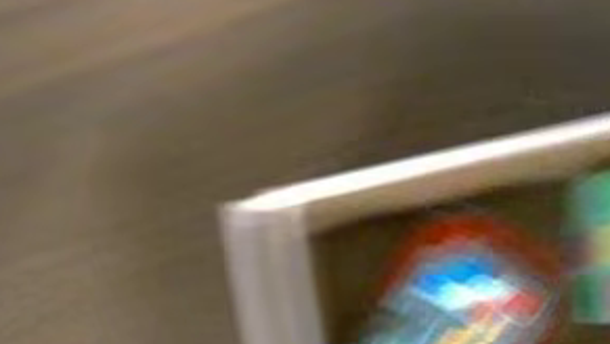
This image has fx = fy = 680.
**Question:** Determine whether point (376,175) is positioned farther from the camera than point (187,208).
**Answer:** no

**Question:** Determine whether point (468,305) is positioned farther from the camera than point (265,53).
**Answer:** no

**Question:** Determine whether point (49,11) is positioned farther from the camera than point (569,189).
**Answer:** yes

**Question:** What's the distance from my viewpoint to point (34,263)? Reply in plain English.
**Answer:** Maybe 33.4 centimetres.

